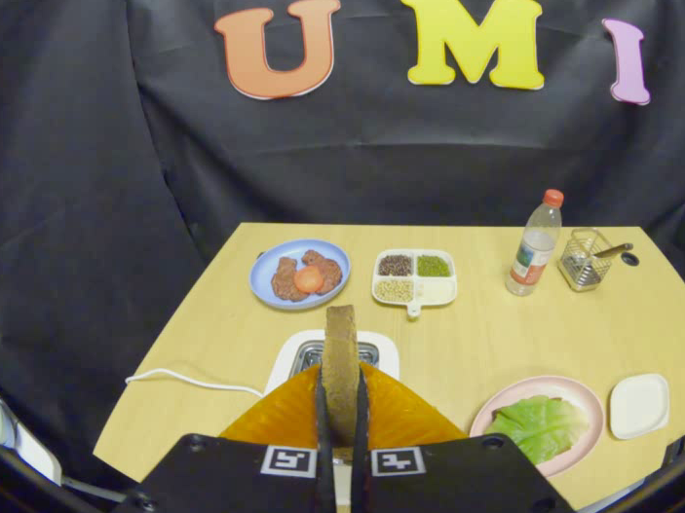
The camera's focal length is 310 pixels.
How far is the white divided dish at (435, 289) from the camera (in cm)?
60.5
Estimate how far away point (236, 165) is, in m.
0.82
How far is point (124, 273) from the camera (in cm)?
71.1
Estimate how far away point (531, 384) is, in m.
0.35
